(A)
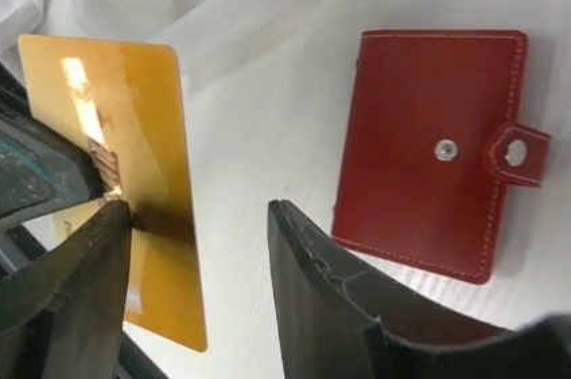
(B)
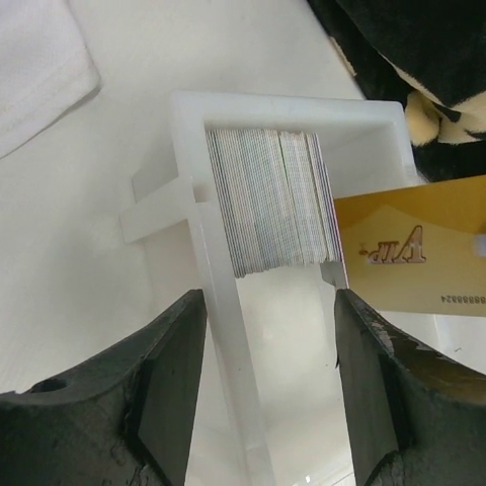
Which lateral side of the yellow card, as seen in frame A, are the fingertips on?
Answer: right
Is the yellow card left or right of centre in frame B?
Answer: right
